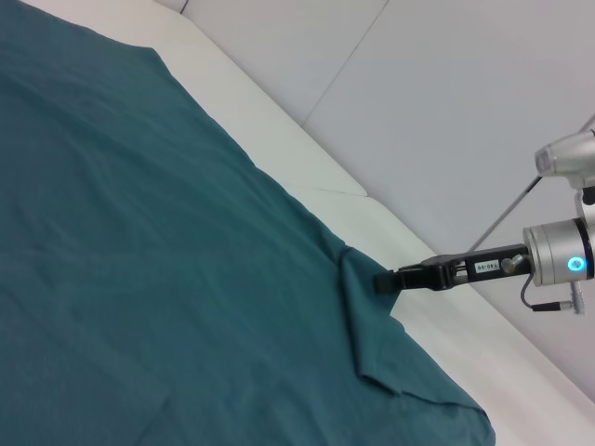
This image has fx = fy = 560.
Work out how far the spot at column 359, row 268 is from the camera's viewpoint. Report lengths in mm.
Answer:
600
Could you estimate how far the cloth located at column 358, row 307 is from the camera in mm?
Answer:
548
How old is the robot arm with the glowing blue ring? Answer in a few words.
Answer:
Can't tell from the photo
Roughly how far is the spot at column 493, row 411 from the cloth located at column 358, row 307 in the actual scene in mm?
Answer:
165
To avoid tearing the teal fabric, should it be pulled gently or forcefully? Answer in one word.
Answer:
Gently
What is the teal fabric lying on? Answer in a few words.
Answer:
A white, flat surface
